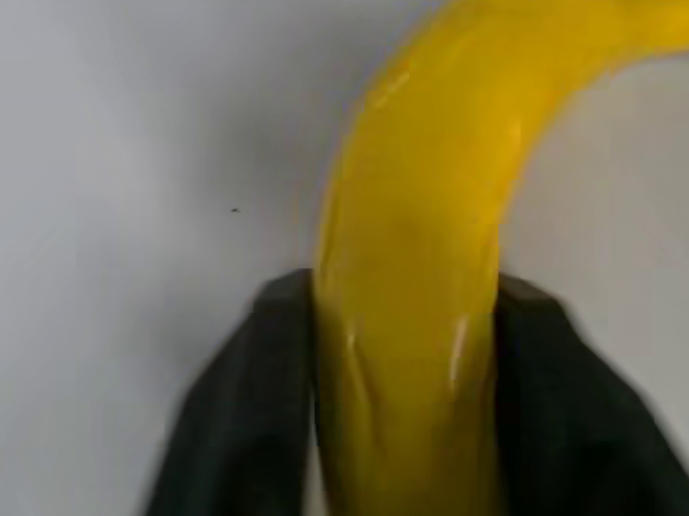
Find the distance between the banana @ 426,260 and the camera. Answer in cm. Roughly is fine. 7 centimetres.
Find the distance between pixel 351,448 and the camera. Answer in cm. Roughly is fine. 7 centimetres.
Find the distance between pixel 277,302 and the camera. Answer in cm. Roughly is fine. 7 centimetres.
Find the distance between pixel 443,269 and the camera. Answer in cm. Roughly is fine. 7 centimetres.
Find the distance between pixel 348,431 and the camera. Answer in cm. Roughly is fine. 7 centimetres.
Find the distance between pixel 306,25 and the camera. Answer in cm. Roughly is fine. 12 centimetres.
